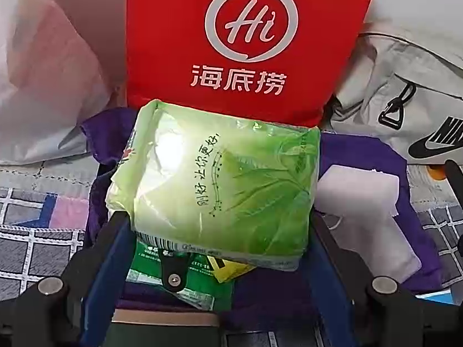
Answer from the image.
Prompt: What distance separates the light green tissue pack from the camera? Use inches.
Response: Roughly 4.5 inches from the viewpoint.

Prompt: Tell me the distance between the purple cloth at (269, 298) and the light green tissue pack at (210, 183). Use inches.
Response: About 8.3 inches.

Prompt: Planning a pinch grasp on the light green tissue pack: how wide is it? Use inches.
Response: Around 2.8 inches across.

Prompt: what depth is the purple cloth at (269, 298) at
Use inches.
Response: The depth is 10.8 inches.

